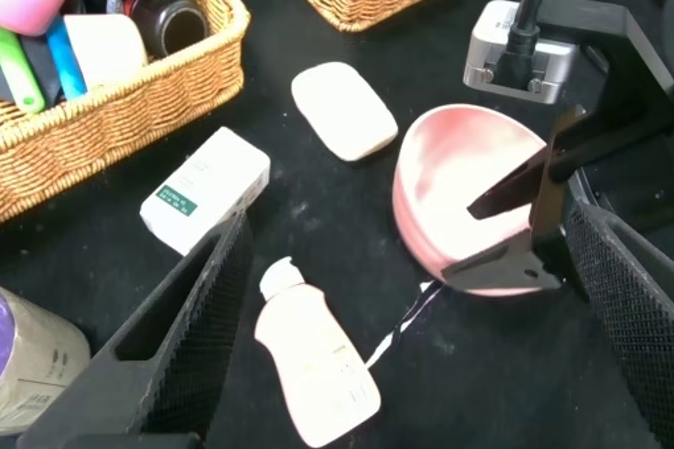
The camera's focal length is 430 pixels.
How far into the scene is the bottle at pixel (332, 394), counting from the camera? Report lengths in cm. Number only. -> 25.4
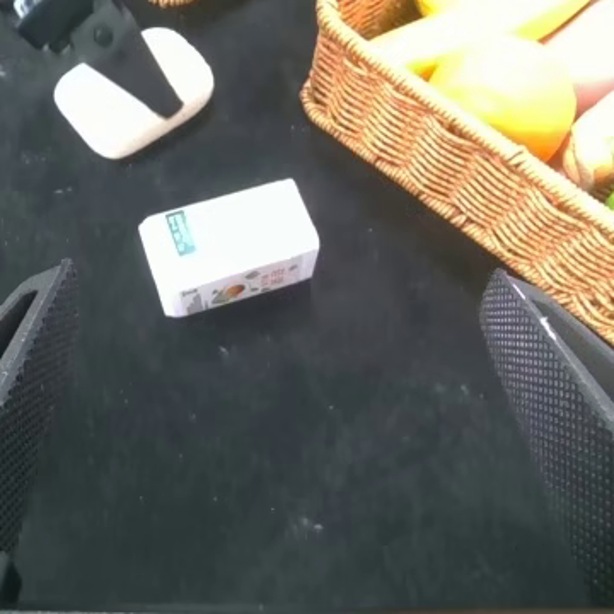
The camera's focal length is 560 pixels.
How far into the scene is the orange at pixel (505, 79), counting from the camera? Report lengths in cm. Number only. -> 26.7
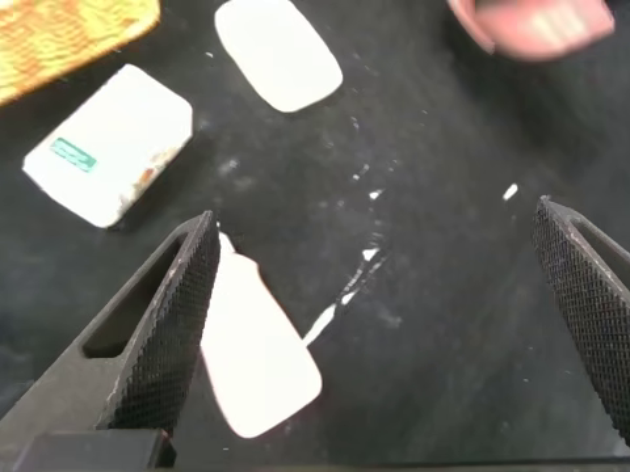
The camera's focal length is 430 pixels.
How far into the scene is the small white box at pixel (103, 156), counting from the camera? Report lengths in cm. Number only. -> 21.7
